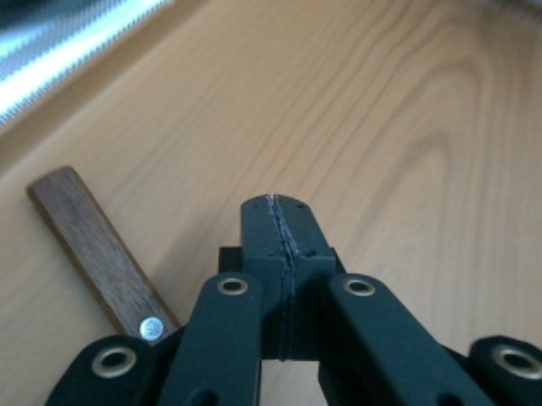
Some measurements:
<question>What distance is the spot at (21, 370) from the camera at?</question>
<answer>Around 0.094m</answer>
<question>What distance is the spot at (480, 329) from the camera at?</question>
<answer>Around 0.140m</answer>
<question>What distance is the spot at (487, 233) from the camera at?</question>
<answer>Around 0.165m</answer>
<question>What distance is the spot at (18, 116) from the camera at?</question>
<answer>Around 0.121m</answer>
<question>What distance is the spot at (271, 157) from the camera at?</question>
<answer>Around 0.154m</answer>
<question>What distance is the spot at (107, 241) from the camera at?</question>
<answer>Around 0.110m</answer>
